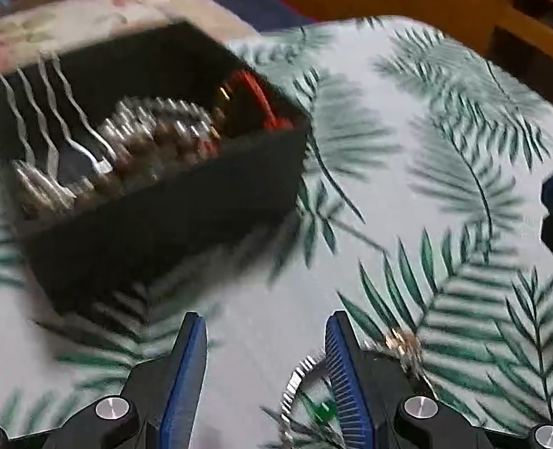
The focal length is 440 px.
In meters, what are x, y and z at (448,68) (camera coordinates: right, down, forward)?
(0.154, -0.139, 0.355)

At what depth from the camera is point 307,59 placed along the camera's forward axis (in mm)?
332

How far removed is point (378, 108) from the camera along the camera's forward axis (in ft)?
0.96

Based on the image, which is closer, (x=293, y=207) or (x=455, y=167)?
(x=293, y=207)

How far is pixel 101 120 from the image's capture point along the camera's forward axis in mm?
243

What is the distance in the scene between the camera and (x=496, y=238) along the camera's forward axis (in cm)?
22.3

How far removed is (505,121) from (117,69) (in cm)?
28.3

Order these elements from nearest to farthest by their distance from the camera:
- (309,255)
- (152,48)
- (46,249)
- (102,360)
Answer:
1. (46,249)
2. (102,360)
3. (309,255)
4. (152,48)

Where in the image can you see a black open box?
(154,173)

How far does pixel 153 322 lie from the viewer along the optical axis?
17.4 cm

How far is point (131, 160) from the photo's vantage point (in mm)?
205

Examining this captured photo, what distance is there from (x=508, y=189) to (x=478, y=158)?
0.102 ft

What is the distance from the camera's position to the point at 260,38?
343 millimetres

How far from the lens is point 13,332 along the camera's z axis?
0.16 m

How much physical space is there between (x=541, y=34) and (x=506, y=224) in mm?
1112

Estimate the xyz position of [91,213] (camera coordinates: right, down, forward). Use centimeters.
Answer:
(-6.3, -0.3, 14.1)

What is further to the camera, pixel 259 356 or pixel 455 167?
pixel 455 167

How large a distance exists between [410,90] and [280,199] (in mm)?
176
